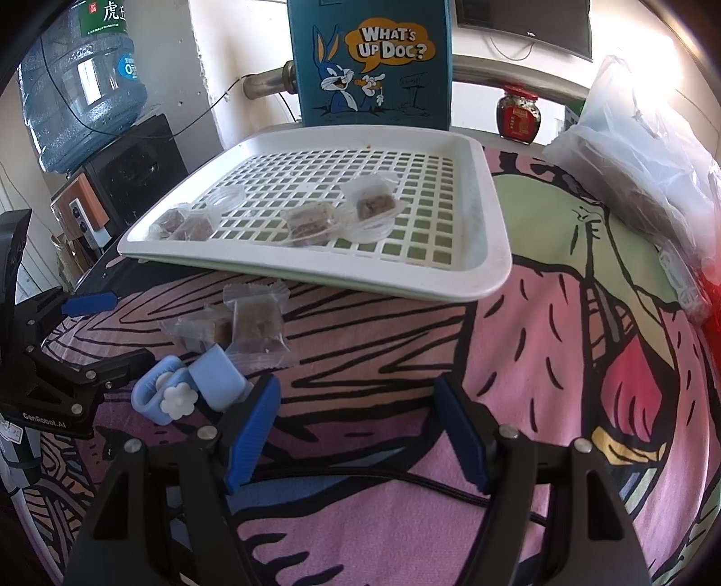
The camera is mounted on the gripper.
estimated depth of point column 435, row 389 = 11.3 cm
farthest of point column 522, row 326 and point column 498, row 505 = Point column 522, row 326
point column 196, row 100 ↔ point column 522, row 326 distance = 62.6 cm
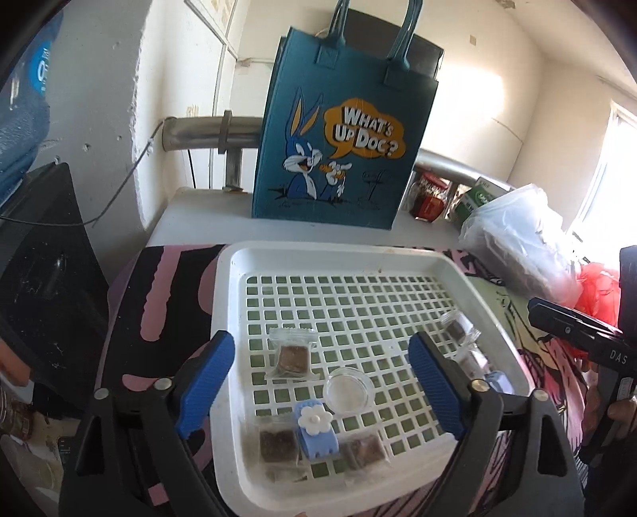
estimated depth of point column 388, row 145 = 35.1 cm
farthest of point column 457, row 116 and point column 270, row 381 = Point column 457, row 116
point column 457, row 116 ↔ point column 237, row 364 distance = 204.3 cm
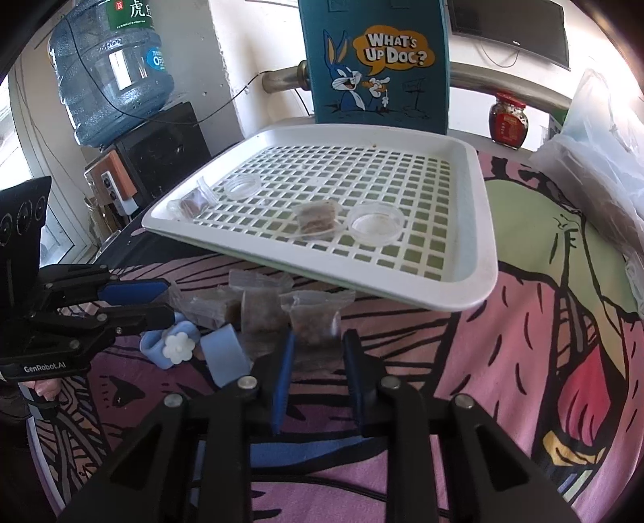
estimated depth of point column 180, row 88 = 41.6 cm
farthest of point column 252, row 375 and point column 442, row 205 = Point column 442, row 205
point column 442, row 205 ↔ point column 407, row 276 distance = 11.4 cm
